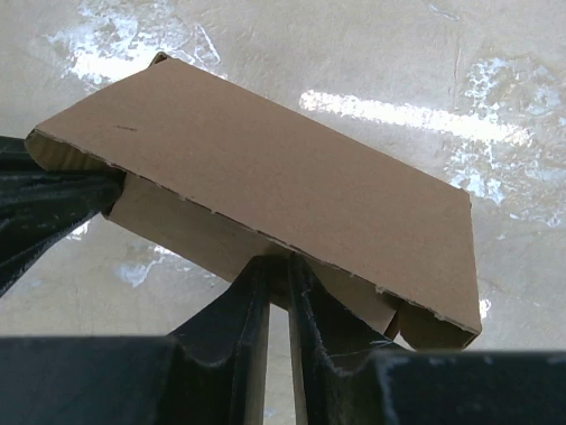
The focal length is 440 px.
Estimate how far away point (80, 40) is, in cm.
24.9
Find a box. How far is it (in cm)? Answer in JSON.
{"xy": [235, 177], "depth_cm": 10.8}
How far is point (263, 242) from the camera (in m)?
0.15
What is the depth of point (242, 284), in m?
0.11
